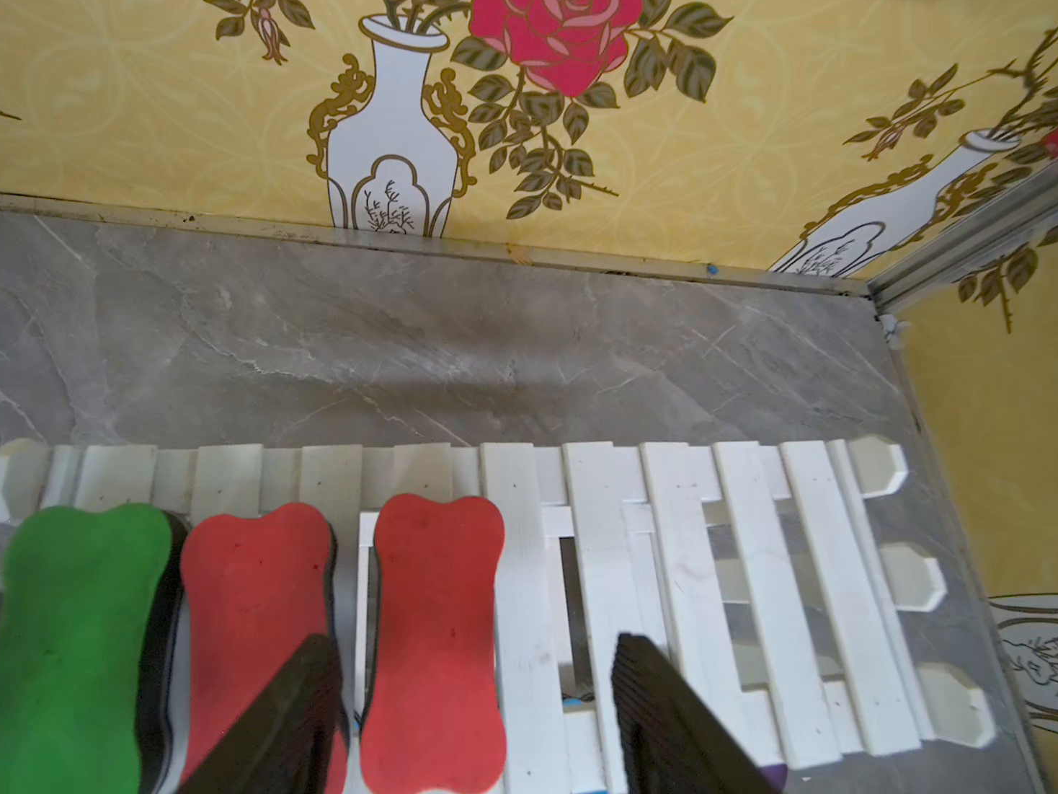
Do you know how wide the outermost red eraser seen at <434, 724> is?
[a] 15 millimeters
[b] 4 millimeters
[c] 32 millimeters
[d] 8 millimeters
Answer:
c
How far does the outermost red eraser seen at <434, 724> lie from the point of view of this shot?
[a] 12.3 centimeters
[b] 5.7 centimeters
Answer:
a
